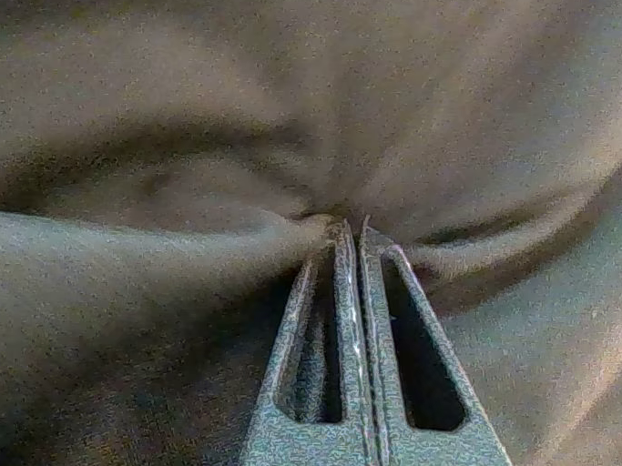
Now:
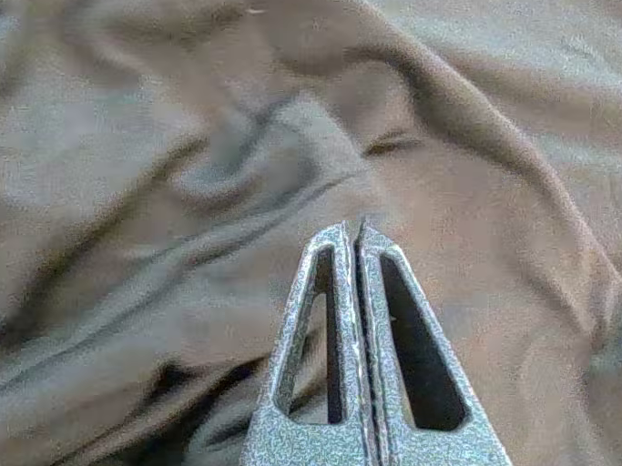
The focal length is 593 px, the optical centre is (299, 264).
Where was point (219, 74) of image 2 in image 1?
out of view
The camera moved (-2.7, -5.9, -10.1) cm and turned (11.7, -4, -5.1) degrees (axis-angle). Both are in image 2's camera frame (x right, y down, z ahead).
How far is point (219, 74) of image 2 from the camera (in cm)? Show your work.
Match in image 1: out of view, so can't triangulate
Estimated depth ~ 18.9 cm
